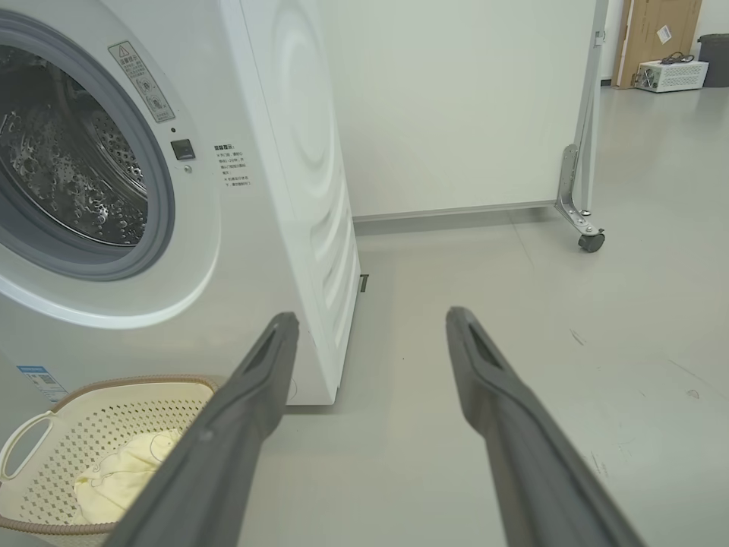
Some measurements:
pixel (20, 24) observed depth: 36.2 cm
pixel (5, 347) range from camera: 63.9 cm
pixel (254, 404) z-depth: 8.1 cm
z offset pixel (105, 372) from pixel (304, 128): 10.7 cm
